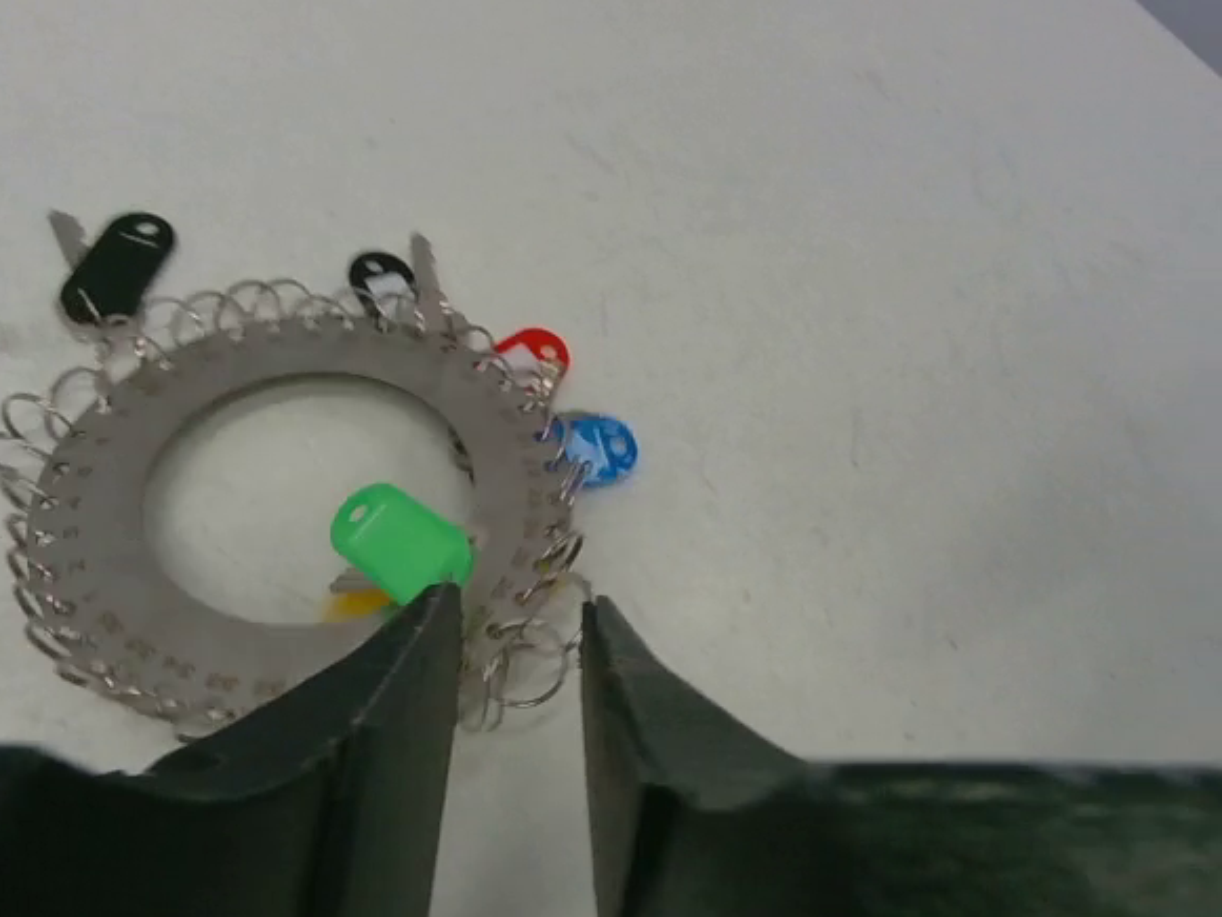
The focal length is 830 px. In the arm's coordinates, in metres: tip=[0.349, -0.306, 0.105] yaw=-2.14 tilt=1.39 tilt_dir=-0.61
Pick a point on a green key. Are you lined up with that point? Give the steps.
Green key: pixel (398, 541)
Spot straight below the gripper: (458, 728)
Offset right in the image ~ -0.022 m
Offset up in the image ~ 0.040 m
Image right, in the arm's axes = (cos(yaw), sin(yaw)) = (cos(-2.14), sin(-2.14)) = (-0.539, -0.842)
Image up, in the arm's axes = (-sin(yaw), cos(yaw)) = (0.842, -0.539)
Move = offset right * image right + offset up * image up = -0.022 * (-0.539, -0.842) + 0.040 * (0.842, -0.539) = (0.046, -0.003) m
Target = tip + move = (0.349, -0.306) + (0.046, -0.003) = (0.395, -0.309) m
Length of the move = sqrt(0.046**2 + (-0.003)**2) = 0.046 m
Lined up (within 0.02 m)? 0.046 >= 0.02, so no
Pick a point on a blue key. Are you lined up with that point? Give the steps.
Blue key: pixel (598, 446)
Spot straight below the gripper: (458, 728)
Offset right in the image ~ 0.038 m
Offset up in the image ~ 0.089 m
Image right, in the arm's axes = (cos(yaw), sin(yaw)) = (cos(-2.14), sin(-2.14)) = (-0.539, -0.842)
Image up, in the arm's axes = (-sin(yaw), cos(yaw)) = (0.842, -0.539)
Move = offset right * image right + offset up * image up = 0.038 * (-0.539, -0.842) + 0.089 * (0.842, -0.539) = (0.054, -0.080) m
Target = tip + move = (0.349, -0.306) + (0.054, -0.080) = (0.403, -0.386) m
Length of the move = sqrt(0.054**2 + (-0.080)**2) = 0.097 m
Lined up (within 0.02 m)? 0.097 >= 0.02, so no
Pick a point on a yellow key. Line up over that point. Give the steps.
Yellow key: pixel (360, 604)
Spot straight below the gripper: (458, 728)
Offset right in the image ~ -0.029 m
Offset up in the image ~ 0.030 m
Image right, in the arm's axes = (cos(yaw), sin(yaw)) = (cos(-2.14), sin(-2.14)) = (-0.539, -0.842)
Image up, in the arm's axes = (-sin(yaw), cos(yaw)) = (0.842, -0.539)
Move = offset right * image right + offset up * image up = -0.029 * (-0.539, -0.842) + 0.030 * (0.842, -0.539) = (0.041, 0.008) m
Target = tip + move = (0.349, -0.306) + (0.041, 0.008) = (0.390, -0.298) m
Length of the move = sqrt(0.041**2 + 0.008**2) = 0.042 m
Lined up before the move (within 0.02 m)? 0.042 >= 0.02, so no
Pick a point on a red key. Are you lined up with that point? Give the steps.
Red key: pixel (533, 348)
Spot straight below the gripper: (458, 728)
Offset right in the image ~ 0.017 m
Offset up in the image ~ 0.130 m
Image right, in the arm's axes = (cos(yaw), sin(yaw)) = (cos(-2.14), sin(-2.14)) = (-0.539, -0.842)
Image up, in the arm's axes = (-sin(yaw), cos(yaw)) = (0.842, -0.539)
Move = offset right * image right + offset up * image up = 0.017 * (-0.539, -0.842) + 0.130 * (0.842, -0.539) = (0.100, -0.084) m
Target = tip + move = (0.349, -0.306) + (0.100, -0.084) = (0.449, -0.390) m
Length of the move = sqrt(0.100**2 + (-0.084)**2) = 0.131 m
Lined up (within 0.02 m)? 0.131 >= 0.02, so no
